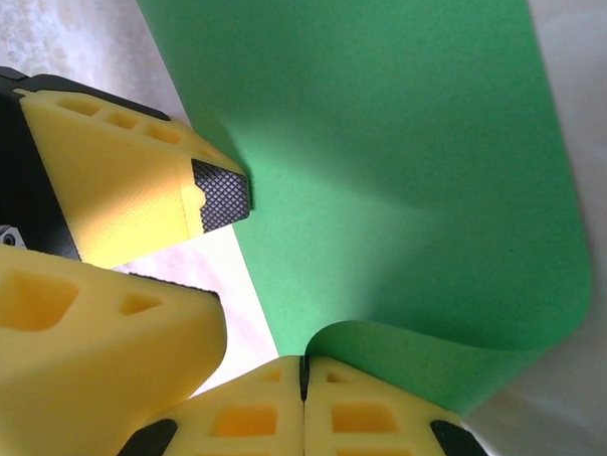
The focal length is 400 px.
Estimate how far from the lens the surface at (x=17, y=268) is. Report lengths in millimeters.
Its depth is about 57 millimeters.
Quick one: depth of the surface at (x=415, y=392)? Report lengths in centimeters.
7.2 centimeters from the camera.
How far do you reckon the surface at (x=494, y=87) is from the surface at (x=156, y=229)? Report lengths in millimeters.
I get 97 millimeters.
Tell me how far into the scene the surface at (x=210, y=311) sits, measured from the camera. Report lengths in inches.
2.6 inches.
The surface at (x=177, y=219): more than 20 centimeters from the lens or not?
no
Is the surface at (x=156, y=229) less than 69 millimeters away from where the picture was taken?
no
